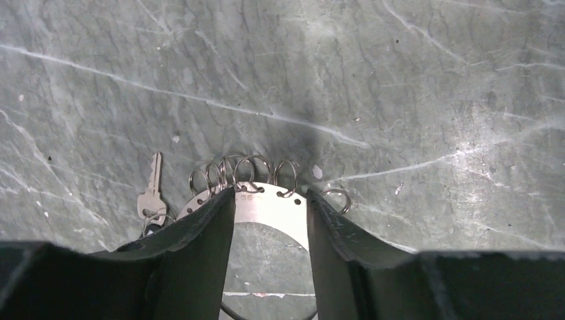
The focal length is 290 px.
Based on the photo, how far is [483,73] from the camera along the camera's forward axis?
0.14 metres

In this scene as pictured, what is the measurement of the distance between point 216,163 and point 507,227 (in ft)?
0.56

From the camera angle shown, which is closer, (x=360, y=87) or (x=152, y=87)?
(x=360, y=87)

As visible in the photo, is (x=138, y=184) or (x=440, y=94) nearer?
(x=440, y=94)

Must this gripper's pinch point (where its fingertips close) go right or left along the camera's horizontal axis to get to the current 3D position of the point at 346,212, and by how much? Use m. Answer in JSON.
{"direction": "right", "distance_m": 0.045}

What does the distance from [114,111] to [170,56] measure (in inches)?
2.28

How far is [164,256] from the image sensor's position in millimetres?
67

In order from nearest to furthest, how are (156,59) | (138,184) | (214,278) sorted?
(214,278) → (156,59) → (138,184)

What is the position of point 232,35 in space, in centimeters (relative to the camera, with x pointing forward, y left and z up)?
(16.4, 2.8, 7.2)

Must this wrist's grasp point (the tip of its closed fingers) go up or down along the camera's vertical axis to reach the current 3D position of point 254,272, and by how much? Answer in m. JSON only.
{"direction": "down", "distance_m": 0.059}

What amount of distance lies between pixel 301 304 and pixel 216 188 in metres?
0.10

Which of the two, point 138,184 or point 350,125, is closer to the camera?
point 350,125

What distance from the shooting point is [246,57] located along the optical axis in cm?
16.5

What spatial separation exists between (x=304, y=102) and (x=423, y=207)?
3.52 inches

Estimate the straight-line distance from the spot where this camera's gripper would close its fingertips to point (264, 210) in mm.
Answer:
36

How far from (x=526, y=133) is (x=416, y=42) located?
0.232ft

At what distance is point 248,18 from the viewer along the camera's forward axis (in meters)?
0.16

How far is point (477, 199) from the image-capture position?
0.15 metres

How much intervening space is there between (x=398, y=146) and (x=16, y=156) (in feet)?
0.93

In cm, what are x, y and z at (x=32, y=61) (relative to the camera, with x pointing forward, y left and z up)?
(20.2, 17.7, 7.1)

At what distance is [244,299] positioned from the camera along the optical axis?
0.20 metres

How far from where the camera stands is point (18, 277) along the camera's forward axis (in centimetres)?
3.2

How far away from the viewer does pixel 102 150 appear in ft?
0.67

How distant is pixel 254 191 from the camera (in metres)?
0.18

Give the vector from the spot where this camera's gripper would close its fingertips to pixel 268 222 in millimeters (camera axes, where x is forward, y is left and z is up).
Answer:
(36, 3, -22)

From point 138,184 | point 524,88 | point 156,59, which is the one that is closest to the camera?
point 524,88

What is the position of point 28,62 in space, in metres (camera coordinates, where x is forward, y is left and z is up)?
(0.203, 0.181, 0.071)
